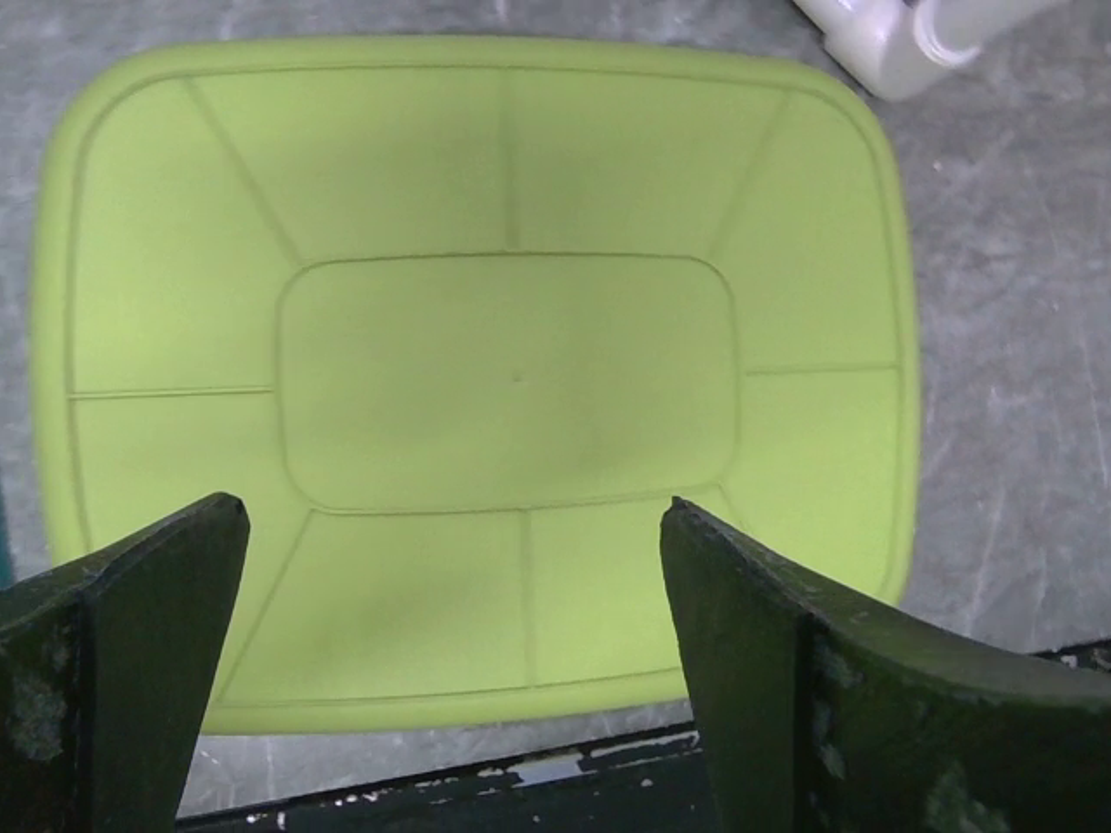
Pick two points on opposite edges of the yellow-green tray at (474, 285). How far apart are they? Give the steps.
True span ≈ 30.9 cm
Edge pixels: (36, 392), (917, 370)
Span in the image = √((917 - 36)² + (392 - 370)²) = 881 px
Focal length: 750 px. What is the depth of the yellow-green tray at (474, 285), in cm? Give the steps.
Distance from the camera = focal length · true span / span in the image = 750 · 30.9 / 881 = 26.3 cm
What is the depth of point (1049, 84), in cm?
37.7
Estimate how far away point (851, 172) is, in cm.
27.5
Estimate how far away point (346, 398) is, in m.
0.25
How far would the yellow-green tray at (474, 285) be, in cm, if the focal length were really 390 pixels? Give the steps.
Distance from the camera = focal length · true span / span in the image = 390 · 30.9 / 881 = 13.7 cm
